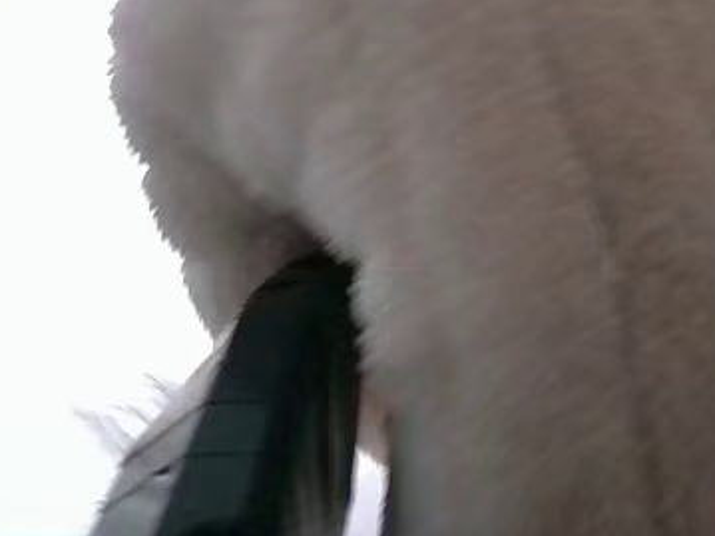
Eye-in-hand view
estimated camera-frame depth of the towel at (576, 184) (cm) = 5.9
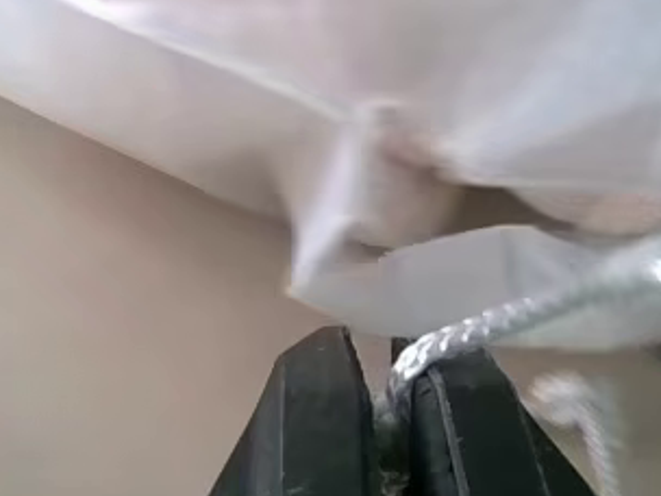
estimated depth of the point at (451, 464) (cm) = 6.9
